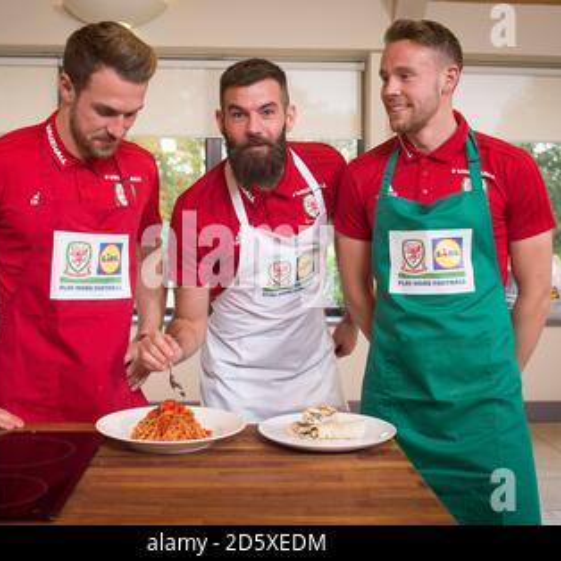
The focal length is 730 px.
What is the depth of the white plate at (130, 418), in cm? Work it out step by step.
Opposite edges: (95, 426), (248, 423)
Actual size ~ 30.0 cm
Size in pixels = sqrt((248 - 95)**2 + (426 - 423)**2) = 153 px
Depth = focal length * actual size / size in pixels = 730 * 30.0 / 153 = 143.1 cm
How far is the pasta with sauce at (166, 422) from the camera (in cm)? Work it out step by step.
Opposite edges: (131, 433), (211, 433)
Actual size ~ 14.7 cm
Size in pixels = 211 - 131 = 80 px
Depth = focal length * actual size / size in pixels = 730 * 14.7 / 80 = 134.1 cm
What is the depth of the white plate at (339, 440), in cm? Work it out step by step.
Opposite edges: (257, 431), (396, 431)
Actual size ~ 25.6 cm
Size in pixels = 396 - 257 = 139 px
Depth = focal length * actual size / size in pixels = 730 * 25.6 / 139 = 134.4 cm
